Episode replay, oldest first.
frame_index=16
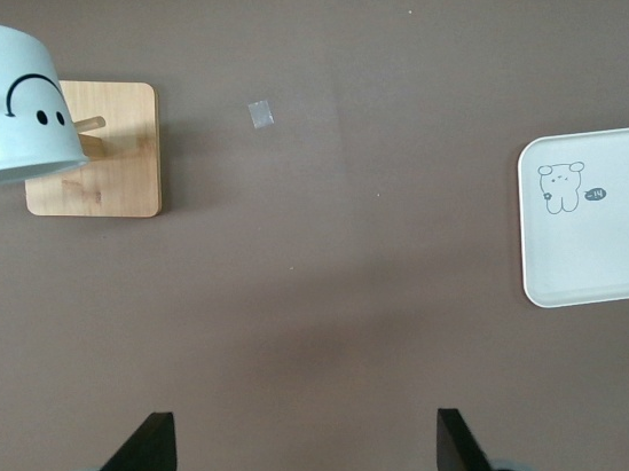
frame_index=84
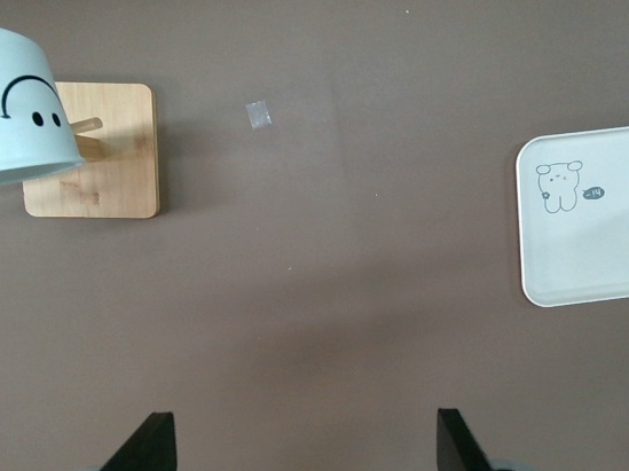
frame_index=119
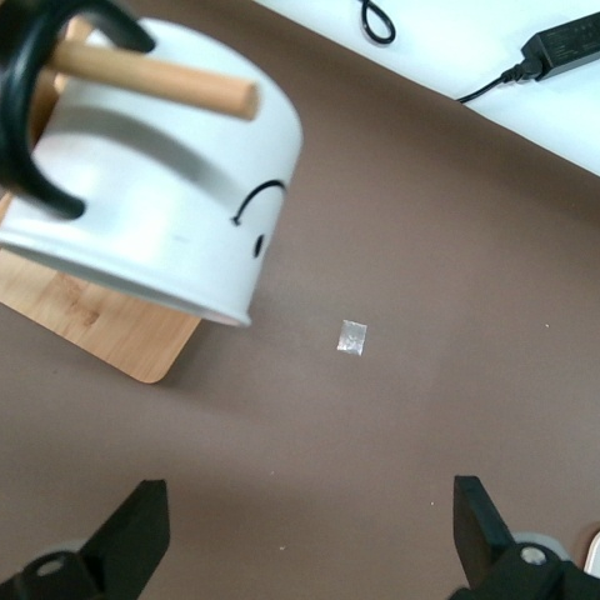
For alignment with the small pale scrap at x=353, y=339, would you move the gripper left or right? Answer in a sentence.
For alignment with the small pale scrap at x=353, y=339, the direction of travel is right.
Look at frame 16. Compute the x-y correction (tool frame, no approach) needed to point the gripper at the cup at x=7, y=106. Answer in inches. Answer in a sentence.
Lining up the fingers on the cup at x=7, y=106 means moving them 7.6 in left and 5.6 in up.
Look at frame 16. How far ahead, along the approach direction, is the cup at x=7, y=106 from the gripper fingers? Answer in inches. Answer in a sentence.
The approach-axis offset between the TCP and the cup at x=7, y=106 is 4.7 in.
